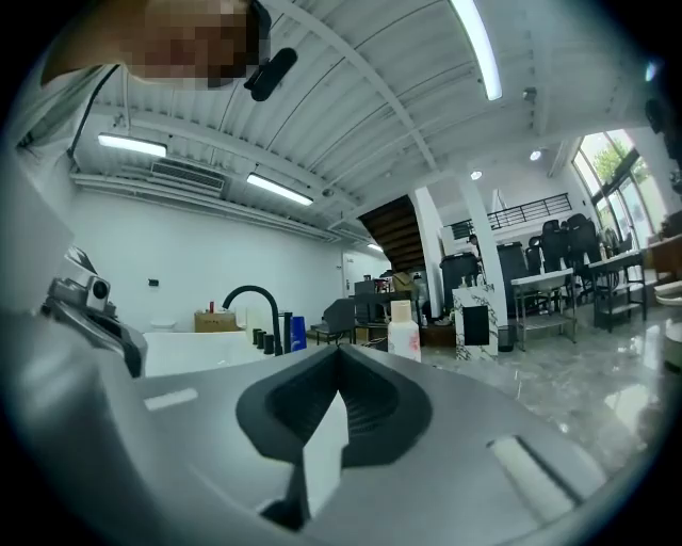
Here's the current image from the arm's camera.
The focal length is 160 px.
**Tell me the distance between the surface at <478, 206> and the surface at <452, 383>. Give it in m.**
2.76 m

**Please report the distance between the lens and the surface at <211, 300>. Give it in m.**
2.50 m

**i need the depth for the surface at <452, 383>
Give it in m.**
0.07 m

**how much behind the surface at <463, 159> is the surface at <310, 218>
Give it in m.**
2.20 m

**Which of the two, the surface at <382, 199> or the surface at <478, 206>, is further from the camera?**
The surface at <382, 199>

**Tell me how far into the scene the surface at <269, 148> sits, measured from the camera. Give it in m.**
1.93 m

